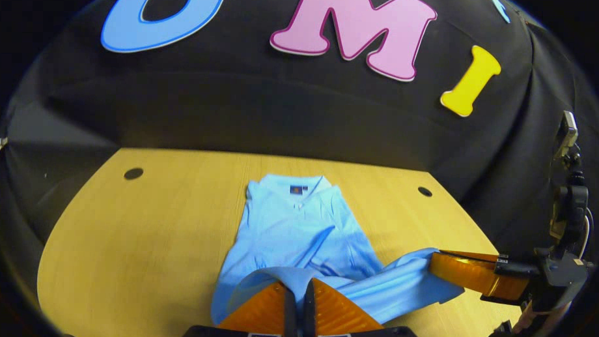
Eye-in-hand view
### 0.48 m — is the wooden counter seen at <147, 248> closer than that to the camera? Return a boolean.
True

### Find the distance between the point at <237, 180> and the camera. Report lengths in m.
About 0.459 m

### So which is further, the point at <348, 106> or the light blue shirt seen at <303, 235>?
The point at <348, 106>

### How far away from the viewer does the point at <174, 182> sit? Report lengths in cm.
About 41.0 cm

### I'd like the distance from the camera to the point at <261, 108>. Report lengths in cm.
About 44.3 cm

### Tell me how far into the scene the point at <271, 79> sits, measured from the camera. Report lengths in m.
About 0.389 m

